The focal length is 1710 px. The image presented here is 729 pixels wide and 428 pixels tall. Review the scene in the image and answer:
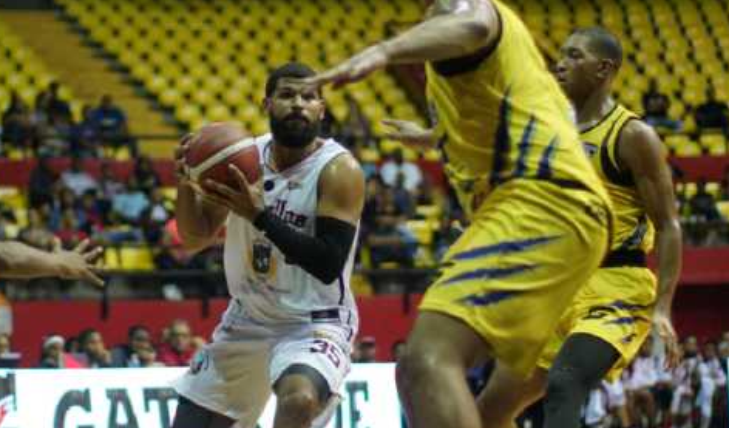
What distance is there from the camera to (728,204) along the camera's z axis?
25.6 metres

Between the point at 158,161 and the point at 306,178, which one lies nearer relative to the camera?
the point at 306,178

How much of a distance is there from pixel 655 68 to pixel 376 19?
16.8 ft

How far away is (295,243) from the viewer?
6.59 m

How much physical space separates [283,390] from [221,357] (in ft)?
1.62

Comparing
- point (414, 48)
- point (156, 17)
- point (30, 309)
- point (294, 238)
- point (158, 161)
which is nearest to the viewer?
point (414, 48)

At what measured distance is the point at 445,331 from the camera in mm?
5280

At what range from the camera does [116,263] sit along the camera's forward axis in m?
20.4

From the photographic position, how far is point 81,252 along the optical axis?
261 inches

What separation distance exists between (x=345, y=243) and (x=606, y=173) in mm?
1442

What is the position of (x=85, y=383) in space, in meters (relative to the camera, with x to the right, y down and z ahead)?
(-2.31, 1.41, 14.12)

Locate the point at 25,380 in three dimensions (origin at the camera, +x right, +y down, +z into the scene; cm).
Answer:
(-272, 134, 1365)

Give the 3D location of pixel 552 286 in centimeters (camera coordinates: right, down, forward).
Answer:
(59, 23, 540)

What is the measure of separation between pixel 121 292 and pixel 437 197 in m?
5.87

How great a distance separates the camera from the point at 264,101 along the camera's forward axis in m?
7.08

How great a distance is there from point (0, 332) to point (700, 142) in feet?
44.2

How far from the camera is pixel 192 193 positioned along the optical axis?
717cm

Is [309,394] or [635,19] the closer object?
[309,394]

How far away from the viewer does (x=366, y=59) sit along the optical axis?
4842 millimetres

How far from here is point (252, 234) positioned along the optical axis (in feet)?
23.3

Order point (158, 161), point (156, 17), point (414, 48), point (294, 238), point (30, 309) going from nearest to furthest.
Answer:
point (414, 48) < point (294, 238) < point (30, 309) < point (158, 161) < point (156, 17)

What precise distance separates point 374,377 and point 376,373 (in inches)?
2.5
